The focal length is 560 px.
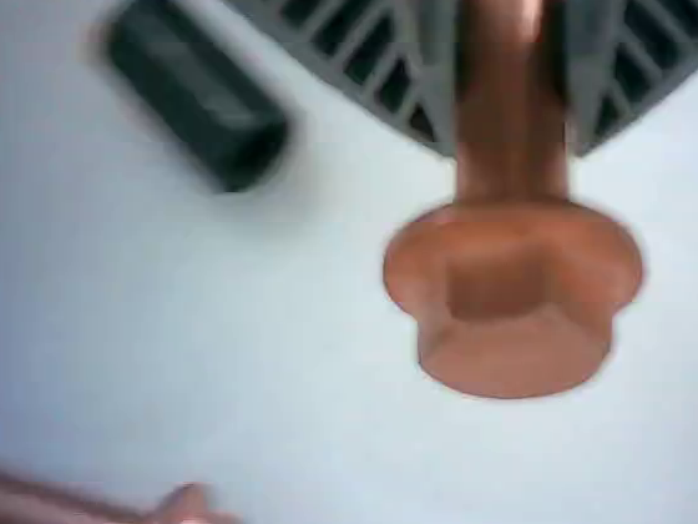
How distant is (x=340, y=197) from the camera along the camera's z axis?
0.205 meters

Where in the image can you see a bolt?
(512, 292)

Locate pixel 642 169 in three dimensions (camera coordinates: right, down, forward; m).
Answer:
(0.105, -0.033, 0.200)

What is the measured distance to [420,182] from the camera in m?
0.203

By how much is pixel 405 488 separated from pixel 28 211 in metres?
0.185

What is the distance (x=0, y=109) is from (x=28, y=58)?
0.021 metres

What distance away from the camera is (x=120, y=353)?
0.738 feet

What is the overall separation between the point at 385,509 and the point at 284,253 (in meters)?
0.122

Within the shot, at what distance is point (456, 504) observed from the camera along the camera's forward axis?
0.800 feet

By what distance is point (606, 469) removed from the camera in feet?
0.778

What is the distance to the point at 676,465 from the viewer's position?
23.6 centimetres

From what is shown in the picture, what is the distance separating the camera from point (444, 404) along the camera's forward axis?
23.0 cm

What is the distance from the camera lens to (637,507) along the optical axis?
0.243m

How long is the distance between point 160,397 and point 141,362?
0.017 m

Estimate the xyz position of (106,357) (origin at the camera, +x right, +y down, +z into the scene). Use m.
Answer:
(-0.096, 0.038, 0.226)
